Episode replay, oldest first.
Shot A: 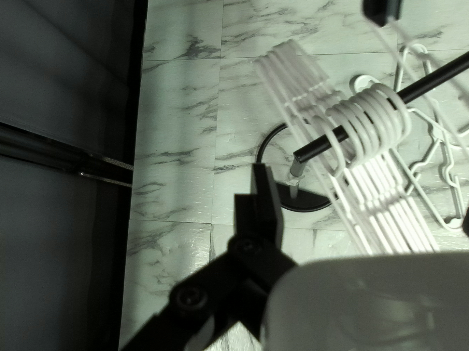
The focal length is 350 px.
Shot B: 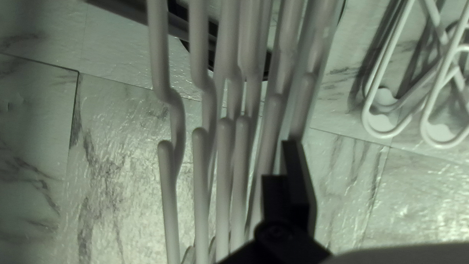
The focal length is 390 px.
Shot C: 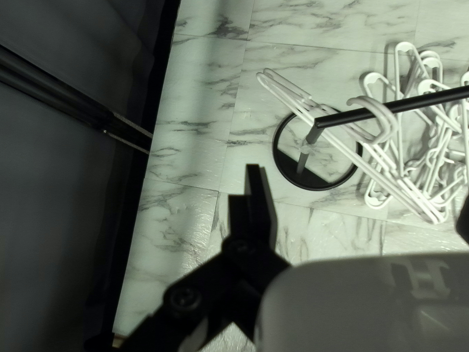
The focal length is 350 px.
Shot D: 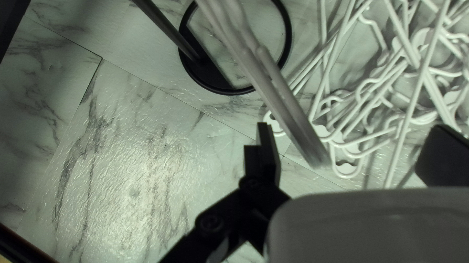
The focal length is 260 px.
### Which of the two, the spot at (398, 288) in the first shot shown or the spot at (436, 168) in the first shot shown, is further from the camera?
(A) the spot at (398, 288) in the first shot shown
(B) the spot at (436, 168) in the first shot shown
(B)

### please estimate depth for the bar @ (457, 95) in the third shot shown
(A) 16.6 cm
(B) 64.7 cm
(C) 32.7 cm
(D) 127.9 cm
(C)

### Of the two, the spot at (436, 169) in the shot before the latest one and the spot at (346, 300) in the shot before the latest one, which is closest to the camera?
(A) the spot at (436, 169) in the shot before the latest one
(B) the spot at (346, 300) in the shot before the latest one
(B)

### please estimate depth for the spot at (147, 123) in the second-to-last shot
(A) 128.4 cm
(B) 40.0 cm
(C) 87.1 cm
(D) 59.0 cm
(C)

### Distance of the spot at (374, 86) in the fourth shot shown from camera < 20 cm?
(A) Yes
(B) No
(B)

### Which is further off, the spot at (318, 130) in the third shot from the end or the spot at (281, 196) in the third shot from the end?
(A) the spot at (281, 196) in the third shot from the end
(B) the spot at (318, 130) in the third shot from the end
(B)

